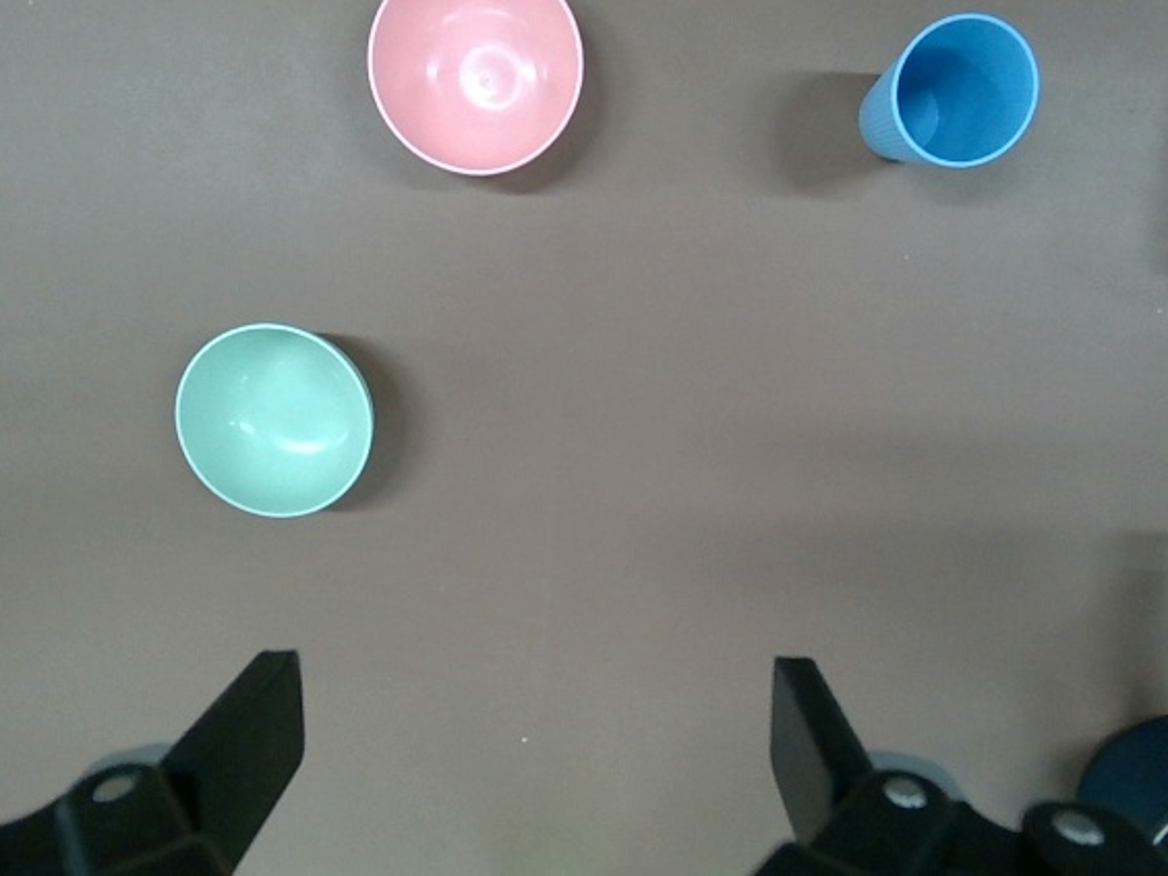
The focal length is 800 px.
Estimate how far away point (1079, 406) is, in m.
0.583
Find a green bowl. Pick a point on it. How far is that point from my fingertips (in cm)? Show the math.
Where the fingertips would meet: at (544, 674), depth: about 16.4 cm
Green bowl: at (276, 419), depth: about 59.1 cm
Forward = object depth - fingertip depth = 59.1 - 16.4 = 42.7 cm
Right of the fingertips: about -22.6 cm
Down from the fingertips: about -3.2 cm
Total distance = sqrt(forward^2 + right^2 + down^2) = sqrt(42.7^2 + (-22.6)^2 + (-3.2)^2) = 48.4 cm
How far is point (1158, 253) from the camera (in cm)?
56.3
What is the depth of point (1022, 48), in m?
0.447
